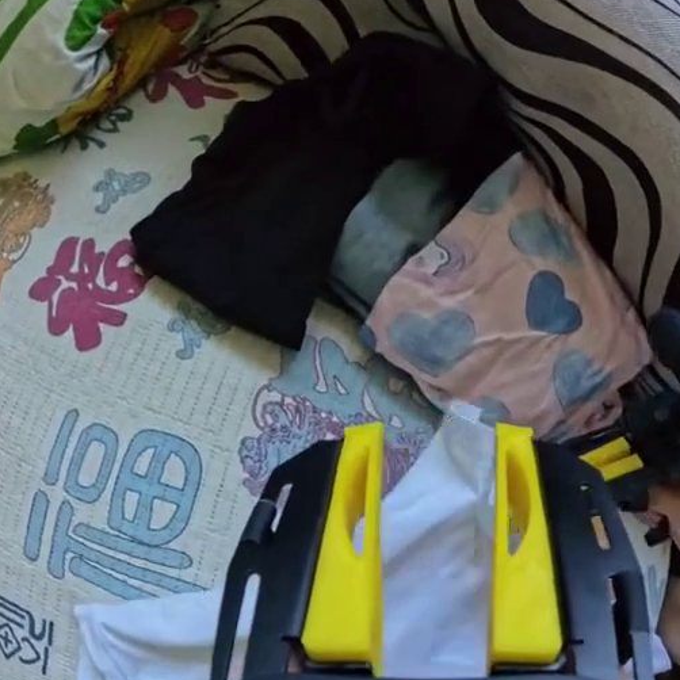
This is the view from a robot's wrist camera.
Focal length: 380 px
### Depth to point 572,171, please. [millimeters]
approximately 280 mm

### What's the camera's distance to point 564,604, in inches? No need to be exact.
approximately 2 in

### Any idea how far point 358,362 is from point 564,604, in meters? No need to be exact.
approximately 0.30 m

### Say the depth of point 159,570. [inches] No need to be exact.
approximately 9 in

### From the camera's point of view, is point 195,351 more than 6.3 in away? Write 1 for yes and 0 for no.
1

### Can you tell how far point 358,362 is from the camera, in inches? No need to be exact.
approximately 14 in

